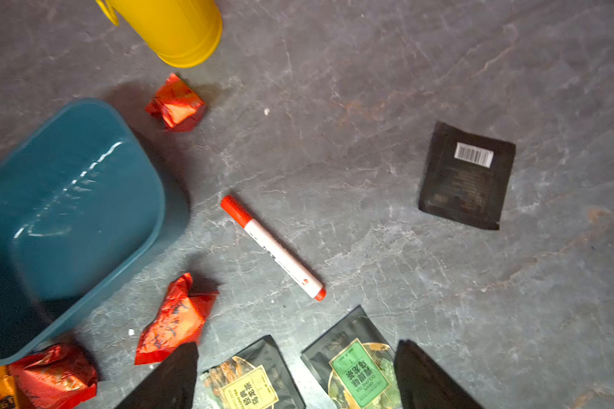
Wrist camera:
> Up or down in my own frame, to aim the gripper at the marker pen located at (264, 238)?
It's down in the gripper's frame.
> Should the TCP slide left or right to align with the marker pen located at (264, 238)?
The answer is left.
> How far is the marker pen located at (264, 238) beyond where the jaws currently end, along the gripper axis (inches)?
Around 6.4 in to go.
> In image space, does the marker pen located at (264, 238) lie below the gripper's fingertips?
No.
